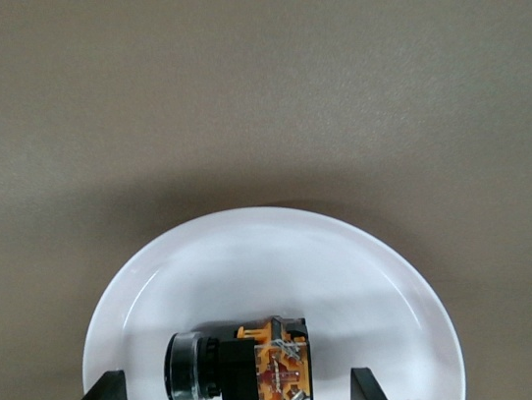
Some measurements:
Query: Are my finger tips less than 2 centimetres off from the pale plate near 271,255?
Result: No.
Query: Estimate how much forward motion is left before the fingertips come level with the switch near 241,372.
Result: ~0.6 centimetres.
